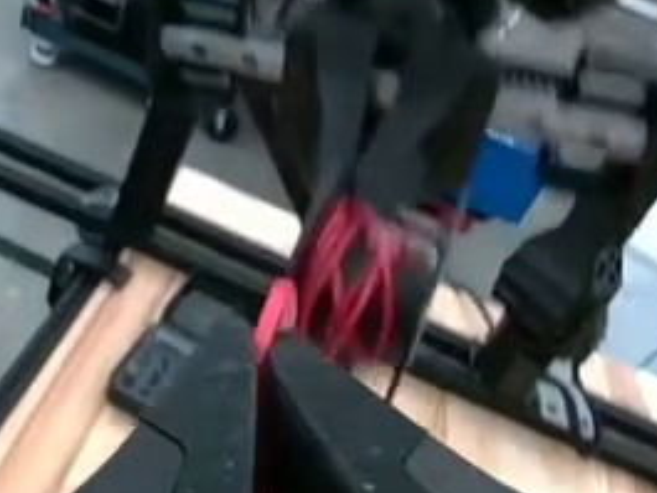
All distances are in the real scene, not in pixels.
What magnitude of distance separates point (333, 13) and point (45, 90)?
234.8cm

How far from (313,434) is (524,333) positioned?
2.194 ft

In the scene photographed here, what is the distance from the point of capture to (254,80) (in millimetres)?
308

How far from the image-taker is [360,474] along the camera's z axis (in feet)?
0.226

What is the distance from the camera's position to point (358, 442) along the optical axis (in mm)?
74

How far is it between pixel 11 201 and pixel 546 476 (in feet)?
5.067

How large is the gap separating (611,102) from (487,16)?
5.0 centimetres

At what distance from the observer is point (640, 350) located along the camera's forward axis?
193.8 centimetres

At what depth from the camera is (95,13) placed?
252.1 cm

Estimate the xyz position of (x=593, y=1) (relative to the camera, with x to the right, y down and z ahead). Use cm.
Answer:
(11.4, -10.8, 37.4)

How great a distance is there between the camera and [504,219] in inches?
84.58

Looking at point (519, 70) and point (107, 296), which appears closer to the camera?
point (519, 70)

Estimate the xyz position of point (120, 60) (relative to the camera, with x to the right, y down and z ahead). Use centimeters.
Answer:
(-67.3, -60.2, 250.9)

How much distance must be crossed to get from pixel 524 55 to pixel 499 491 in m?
0.239

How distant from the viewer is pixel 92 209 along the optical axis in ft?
2.282

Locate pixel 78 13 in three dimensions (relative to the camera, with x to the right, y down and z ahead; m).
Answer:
(-0.818, -0.765, 2.512)

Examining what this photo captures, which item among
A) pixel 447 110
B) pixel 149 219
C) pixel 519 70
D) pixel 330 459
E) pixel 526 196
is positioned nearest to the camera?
pixel 330 459

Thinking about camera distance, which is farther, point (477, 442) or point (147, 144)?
point (477, 442)

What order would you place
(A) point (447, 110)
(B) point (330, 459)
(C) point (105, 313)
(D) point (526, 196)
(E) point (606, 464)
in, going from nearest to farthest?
(B) point (330, 459)
(A) point (447, 110)
(C) point (105, 313)
(E) point (606, 464)
(D) point (526, 196)

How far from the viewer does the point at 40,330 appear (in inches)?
22.80

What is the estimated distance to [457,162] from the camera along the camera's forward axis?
0.280m

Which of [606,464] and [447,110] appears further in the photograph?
[606,464]

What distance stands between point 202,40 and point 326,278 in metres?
0.130
